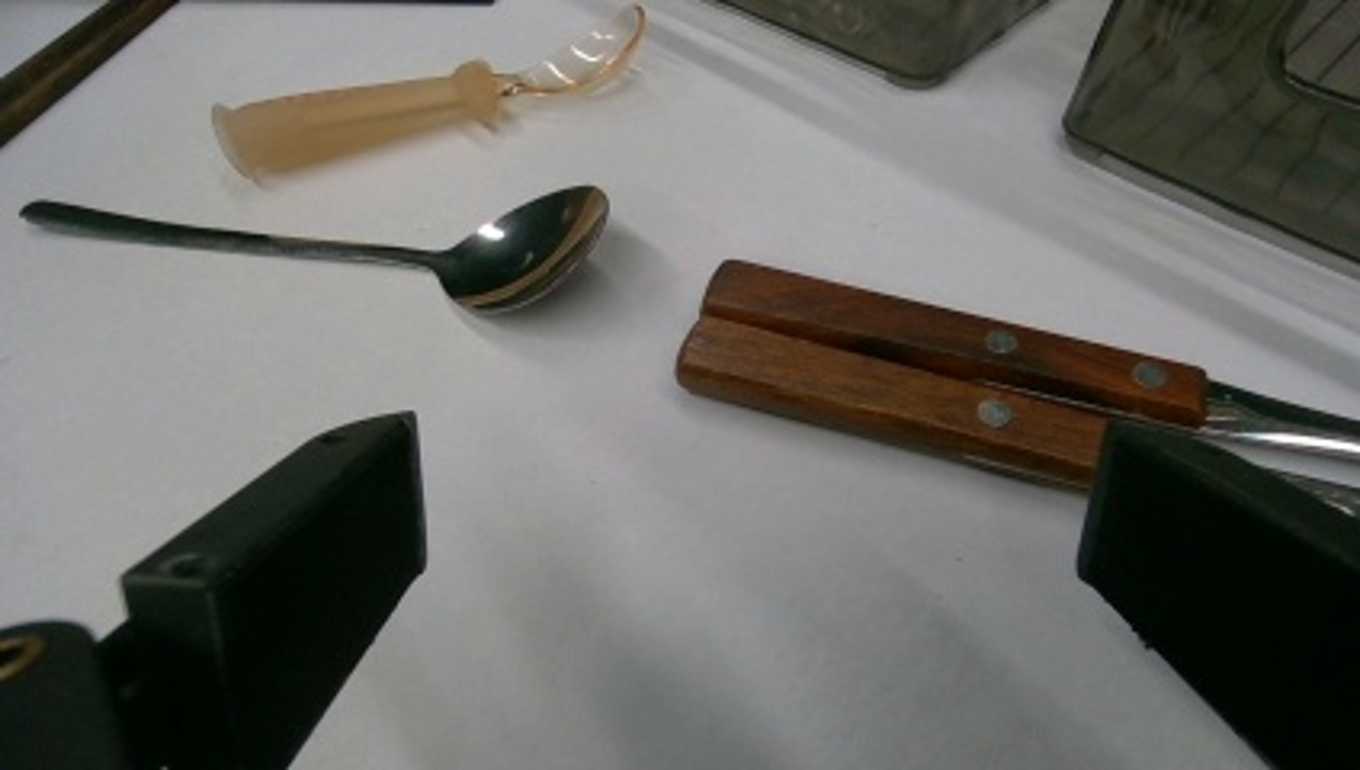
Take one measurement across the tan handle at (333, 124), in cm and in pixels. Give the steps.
True span ≈ 7.9 cm
Edges: (221, 144), (499, 95)
Span in the image = √((499 - 221)² + (144 - 95)²) = 282 px
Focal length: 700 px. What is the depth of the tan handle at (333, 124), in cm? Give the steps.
Distance from the camera = focal length · true span / span in the image = 700 · 7.9 / 282 = 19.6 cm
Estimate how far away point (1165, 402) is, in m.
0.126
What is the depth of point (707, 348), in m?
0.142
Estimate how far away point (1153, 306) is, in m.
0.149
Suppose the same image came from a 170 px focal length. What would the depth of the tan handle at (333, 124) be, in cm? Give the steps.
Distance from the camera = focal length · true span / span in the image = 170 · 7.9 / 282 = 4.8 cm
